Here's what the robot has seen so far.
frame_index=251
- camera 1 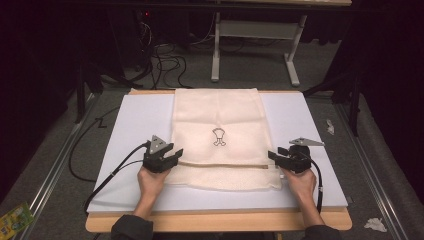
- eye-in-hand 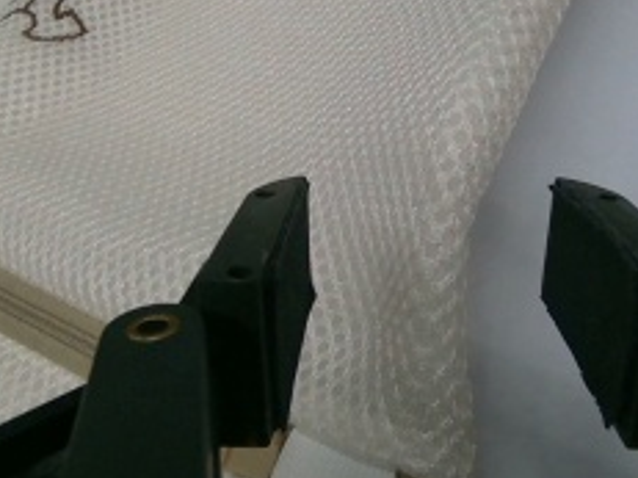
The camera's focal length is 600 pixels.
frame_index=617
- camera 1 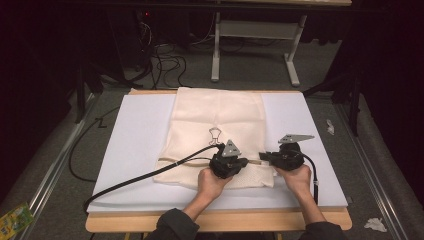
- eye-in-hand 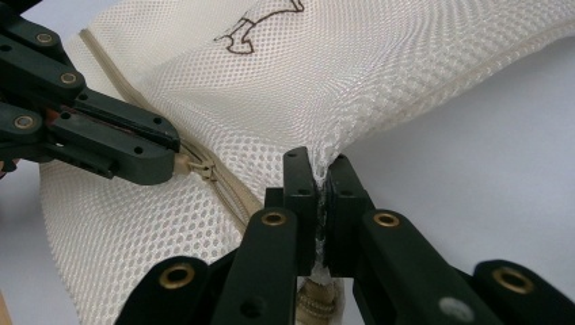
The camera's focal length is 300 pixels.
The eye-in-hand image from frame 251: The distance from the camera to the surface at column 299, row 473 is 11.8 centimetres.
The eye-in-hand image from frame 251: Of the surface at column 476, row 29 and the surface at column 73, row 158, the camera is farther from the surface at column 73, row 158.
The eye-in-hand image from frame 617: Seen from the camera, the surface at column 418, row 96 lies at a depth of 10.8 centimetres.
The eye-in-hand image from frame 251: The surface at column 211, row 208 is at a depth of 17.9 centimetres.
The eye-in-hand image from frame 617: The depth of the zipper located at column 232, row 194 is 11.7 centimetres.
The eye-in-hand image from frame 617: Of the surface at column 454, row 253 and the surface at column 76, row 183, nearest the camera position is the surface at column 454, row 253.
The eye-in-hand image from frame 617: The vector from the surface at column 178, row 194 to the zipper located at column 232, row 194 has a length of 3.0 centimetres.
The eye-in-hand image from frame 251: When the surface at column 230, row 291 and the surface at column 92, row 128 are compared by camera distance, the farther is the surface at column 92, row 128.
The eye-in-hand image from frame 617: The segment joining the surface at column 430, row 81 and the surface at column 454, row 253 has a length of 8.5 centimetres.
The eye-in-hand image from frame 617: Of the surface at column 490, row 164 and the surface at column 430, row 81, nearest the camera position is the surface at column 430, row 81.
